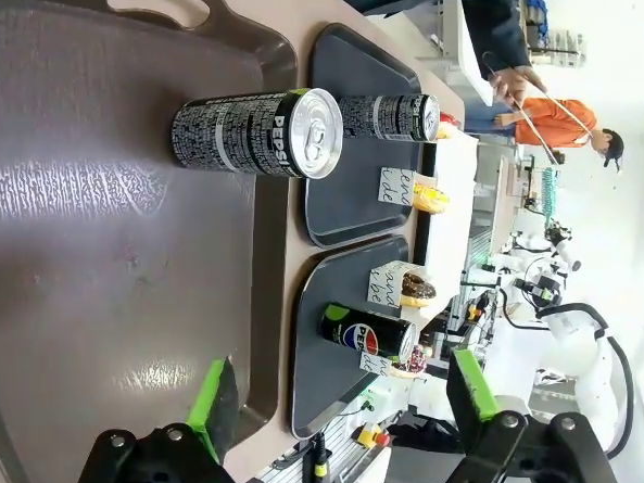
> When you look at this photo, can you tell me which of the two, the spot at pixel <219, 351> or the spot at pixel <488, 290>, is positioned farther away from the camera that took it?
The spot at pixel <488, 290>
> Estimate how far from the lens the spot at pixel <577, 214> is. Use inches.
~163 inches
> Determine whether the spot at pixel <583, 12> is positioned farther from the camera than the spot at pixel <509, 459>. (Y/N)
Y
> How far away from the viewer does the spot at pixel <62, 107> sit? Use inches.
~7 inches
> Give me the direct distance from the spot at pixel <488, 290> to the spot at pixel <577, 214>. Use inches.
~104 inches
